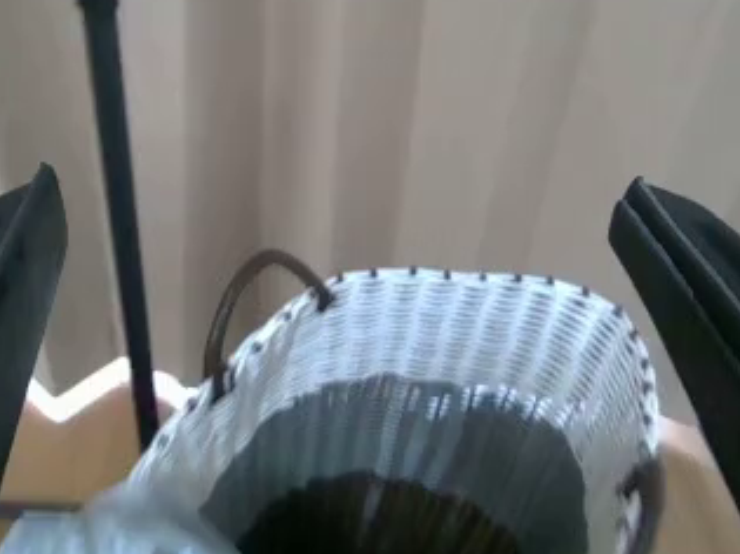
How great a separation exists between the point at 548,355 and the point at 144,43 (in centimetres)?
48.6

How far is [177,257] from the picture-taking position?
3.006 feet

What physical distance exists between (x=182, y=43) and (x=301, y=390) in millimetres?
359

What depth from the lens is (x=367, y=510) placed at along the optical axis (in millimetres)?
885

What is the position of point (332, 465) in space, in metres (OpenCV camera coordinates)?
(-0.043, 0.211, 0.865)

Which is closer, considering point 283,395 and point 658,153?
point 283,395

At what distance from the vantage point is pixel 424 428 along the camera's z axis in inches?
33.11

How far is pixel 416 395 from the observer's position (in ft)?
2.69

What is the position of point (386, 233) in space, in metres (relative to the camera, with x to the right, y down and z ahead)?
(0.020, -0.053, 0.943)

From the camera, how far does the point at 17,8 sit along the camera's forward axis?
2.197 feet

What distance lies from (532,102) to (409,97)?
13.9 cm

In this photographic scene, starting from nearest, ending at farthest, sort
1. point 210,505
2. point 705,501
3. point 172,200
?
1. point 210,505
2. point 172,200
3. point 705,501

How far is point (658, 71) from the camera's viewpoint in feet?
2.81

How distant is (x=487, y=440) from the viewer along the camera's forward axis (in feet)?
2.68

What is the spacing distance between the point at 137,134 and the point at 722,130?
0.67 meters

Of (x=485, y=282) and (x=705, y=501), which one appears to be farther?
(x=705, y=501)

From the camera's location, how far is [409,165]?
34.49 inches

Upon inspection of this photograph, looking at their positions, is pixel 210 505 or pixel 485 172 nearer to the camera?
pixel 210 505

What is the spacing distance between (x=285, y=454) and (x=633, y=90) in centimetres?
54.8

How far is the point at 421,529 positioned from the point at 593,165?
0.47 metres

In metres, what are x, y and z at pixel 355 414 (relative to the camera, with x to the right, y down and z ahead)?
(-0.016, 0.148, 0.836)

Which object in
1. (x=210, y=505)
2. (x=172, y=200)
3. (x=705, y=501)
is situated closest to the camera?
(x=210, y=505)

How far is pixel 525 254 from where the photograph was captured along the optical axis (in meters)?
1.01
